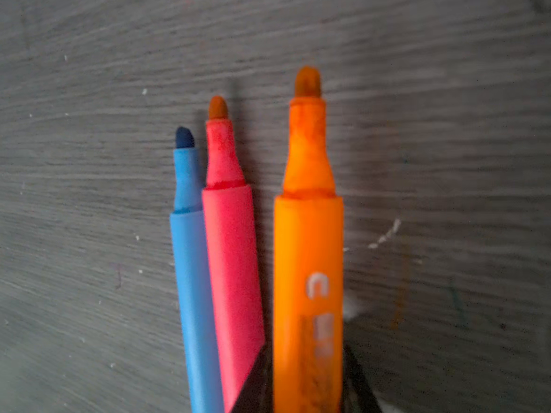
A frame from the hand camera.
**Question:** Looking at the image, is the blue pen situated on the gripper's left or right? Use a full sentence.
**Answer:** Relative to the end effector, the blue pen falls on the left.

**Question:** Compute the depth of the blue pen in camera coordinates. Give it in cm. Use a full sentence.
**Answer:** The camera is separated from the blue pen by 10.3 centimeters.

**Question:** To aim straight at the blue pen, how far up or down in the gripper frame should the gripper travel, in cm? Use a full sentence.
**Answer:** On the wrist cam picture, the blue pen is away from where the fingers aim, vertically, by 3.0 centimeters up.

